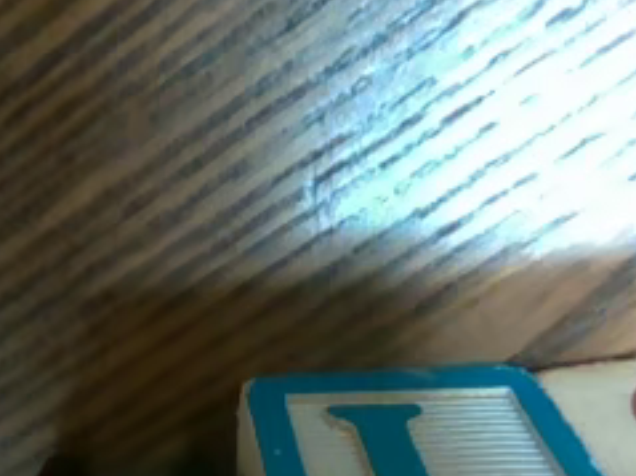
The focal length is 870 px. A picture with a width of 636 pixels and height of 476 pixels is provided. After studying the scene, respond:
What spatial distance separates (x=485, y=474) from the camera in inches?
3.27

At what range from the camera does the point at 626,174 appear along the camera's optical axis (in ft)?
0.29

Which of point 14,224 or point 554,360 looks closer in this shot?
point 14,224

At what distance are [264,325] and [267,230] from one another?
1.1 centimetres

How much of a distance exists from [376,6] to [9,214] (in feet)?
0.12

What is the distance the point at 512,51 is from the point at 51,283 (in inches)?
1.84

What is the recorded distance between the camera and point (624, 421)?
0.298 ft

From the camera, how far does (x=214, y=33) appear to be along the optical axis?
0.07 m

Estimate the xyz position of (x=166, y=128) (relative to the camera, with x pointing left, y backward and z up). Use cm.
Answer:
(1.4, -7.6, 1.0)

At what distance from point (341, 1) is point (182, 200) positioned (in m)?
0.02

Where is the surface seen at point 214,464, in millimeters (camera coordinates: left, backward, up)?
(12, -96, -25)

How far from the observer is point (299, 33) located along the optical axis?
0.244ft

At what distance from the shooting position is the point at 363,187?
8.3 cm

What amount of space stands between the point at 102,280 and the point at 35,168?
0.044 feet

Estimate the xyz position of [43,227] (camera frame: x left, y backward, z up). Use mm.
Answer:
(25, -78, 1)

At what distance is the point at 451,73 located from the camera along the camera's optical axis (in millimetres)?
79

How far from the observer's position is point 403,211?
85 mm

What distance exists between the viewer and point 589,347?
0.10 metres

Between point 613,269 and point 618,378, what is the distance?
0.01 meters

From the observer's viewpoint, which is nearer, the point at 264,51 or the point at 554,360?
the point at 264,51
